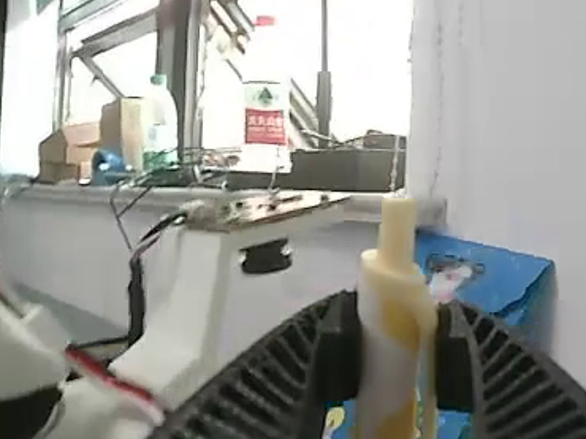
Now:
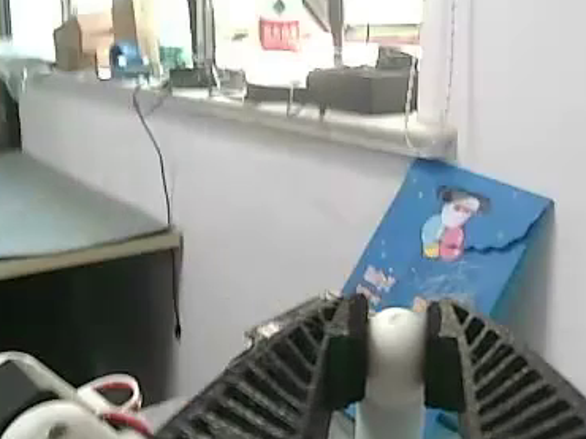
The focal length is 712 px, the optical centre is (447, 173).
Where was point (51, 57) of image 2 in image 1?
[34, 172]
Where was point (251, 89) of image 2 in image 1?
[231, 177]
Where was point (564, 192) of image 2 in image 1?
[563, 248]
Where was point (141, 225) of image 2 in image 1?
[103, 333]
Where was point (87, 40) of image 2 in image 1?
[72, 151]
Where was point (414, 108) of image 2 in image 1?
[400, 186]
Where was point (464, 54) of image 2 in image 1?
[454, 115]
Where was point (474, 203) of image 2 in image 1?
[466, 270]
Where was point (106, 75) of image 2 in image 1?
[87, 181]
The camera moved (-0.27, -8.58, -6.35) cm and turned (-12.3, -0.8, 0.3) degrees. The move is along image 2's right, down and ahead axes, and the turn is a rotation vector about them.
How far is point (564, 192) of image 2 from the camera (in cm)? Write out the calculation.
In image 1: (563, 248)
Lens distortion: small
With the camera's turn undone = (563, 248) rotated by (12.3, 0.8, -0.3) degrees = (573, 94)
Shift in y = 94 - 192 = -98 px
Pixels from centre = 94 - 173 = -79 px
Depth = (focal length × move down - pixels from centre × move ahead) / shift = (712 × (-8.58) - (-79) × (-6.35)) / (-98) = (-6108.96 - 501.65) / (-98) = -6610.61 / (-98) = 67.5 cm
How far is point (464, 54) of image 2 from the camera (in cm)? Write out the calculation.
In image 1: (454, 115)
Lens distortion: small
With the camera's turn undone = (454, 115) rotated by (12.3, 0.8, -0.3) degrees = (464, -44)
Shift in y = -44 - 54 = -98 px
Pixels from centre = -44 - 173 = -217 px
Depth = (focal length × move down - pixels from centre × move ahead) / shift = (712 × (-8.58) - (-217) × (-6.35)) / (-98) = (-6108.96 - 1377.95) / (-98) = -7486.91 / (-98) = 76.4 cm
